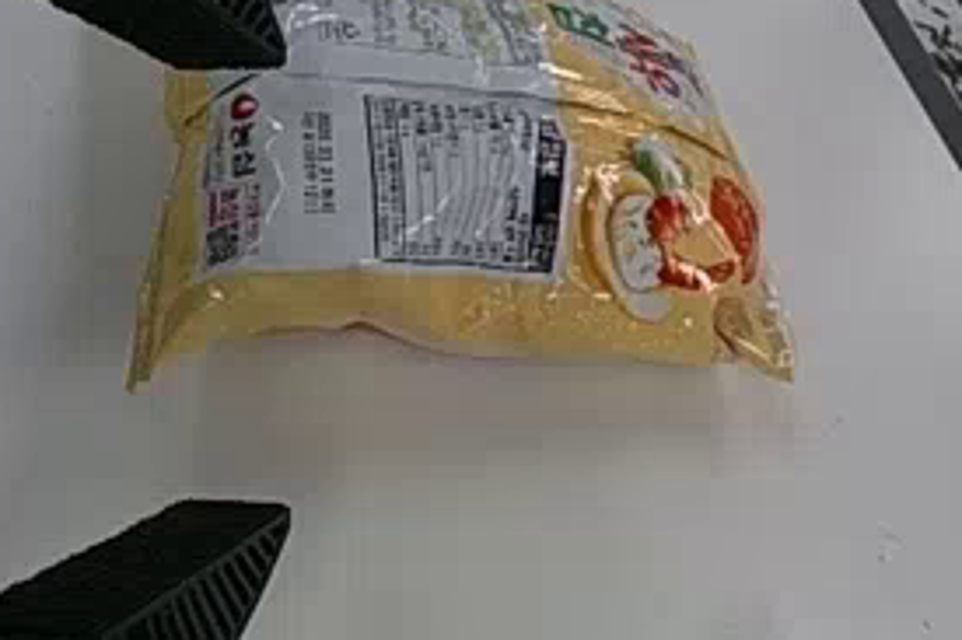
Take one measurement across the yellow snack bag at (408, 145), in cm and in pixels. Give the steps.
Actual span ≈ 20.2 cm
Opposite edges: (181, 148), (730, 142)
Span in the image = √((730 − 181)² + (148 − 142)²) = 549 px
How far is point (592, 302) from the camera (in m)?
0.25
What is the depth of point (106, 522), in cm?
20.1
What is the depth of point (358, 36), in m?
0.24
